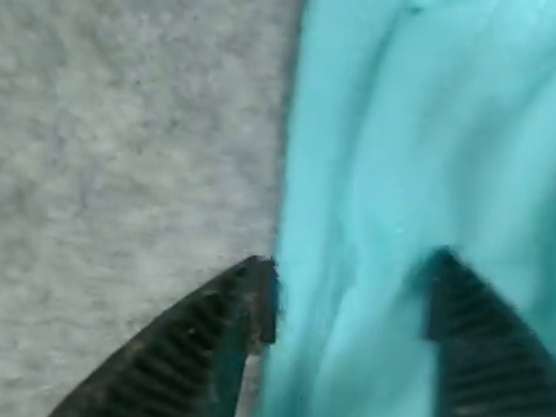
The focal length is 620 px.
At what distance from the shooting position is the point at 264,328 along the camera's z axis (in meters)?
0.120

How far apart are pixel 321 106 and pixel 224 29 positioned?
0.021 meters

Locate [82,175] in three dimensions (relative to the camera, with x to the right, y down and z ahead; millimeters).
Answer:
(-35, -6, 111)

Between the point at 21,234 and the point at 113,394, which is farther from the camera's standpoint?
the point at 21,234

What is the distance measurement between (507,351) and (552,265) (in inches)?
1.23

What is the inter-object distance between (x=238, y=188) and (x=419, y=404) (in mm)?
59

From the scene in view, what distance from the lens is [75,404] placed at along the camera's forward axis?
9.2cm

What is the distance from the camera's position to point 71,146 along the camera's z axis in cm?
10.9

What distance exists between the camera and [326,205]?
0.114 metres

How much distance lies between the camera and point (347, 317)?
122 mm

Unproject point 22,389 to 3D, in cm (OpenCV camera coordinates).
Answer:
(-5.2, 3.7, 13.0)

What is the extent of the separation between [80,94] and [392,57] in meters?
0.053

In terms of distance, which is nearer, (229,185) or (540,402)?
(540,402)

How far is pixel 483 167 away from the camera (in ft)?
0.368

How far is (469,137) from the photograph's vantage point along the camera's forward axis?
0.363ft

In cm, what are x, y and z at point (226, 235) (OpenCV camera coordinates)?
(-1.0, 0.5, 11.8)

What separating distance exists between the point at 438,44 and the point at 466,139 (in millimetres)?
18

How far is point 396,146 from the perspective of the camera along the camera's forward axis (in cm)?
11.1

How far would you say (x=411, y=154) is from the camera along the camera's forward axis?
11.2cm
